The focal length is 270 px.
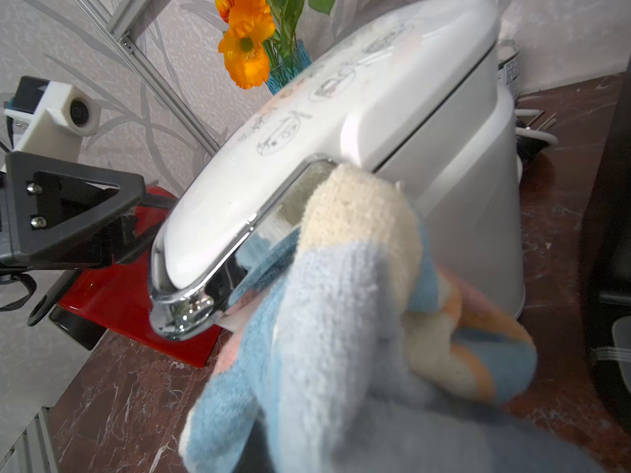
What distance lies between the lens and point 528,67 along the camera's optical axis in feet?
1.309

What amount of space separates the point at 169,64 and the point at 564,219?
82.3cm

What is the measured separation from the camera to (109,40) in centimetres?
62.5

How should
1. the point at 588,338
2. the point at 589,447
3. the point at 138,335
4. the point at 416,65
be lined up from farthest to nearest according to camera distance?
the point at 138,335 → the point at 588,338 → the point at 589,447 → the point at 416,65

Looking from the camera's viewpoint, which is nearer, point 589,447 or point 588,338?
point 589,447

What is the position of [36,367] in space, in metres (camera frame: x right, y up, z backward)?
(-0.613, -0.270, -0.549)

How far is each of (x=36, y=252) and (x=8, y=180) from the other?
0.046 meters

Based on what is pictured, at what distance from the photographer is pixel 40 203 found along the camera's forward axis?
162 mm

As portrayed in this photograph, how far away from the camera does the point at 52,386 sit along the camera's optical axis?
57.1cm

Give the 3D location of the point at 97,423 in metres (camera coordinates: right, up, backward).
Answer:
(-0.376, -0.302, -0.436)

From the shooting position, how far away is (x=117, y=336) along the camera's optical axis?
0.572m

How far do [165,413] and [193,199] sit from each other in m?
0.379

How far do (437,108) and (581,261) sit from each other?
23.8 cm

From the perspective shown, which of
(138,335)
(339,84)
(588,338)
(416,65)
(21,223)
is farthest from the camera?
(138,335)

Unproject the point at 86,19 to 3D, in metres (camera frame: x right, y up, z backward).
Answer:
(-0.531, 0.469, -0.593)

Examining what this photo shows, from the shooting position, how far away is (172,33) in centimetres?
58.5

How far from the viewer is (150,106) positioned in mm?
707

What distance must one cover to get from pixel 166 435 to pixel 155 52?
2.509 ft

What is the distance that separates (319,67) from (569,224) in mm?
279

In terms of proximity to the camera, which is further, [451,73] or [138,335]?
[138,335]

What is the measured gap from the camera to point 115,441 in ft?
1.288

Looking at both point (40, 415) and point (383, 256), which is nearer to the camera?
point (383, 256)

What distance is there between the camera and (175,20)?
1.828ft
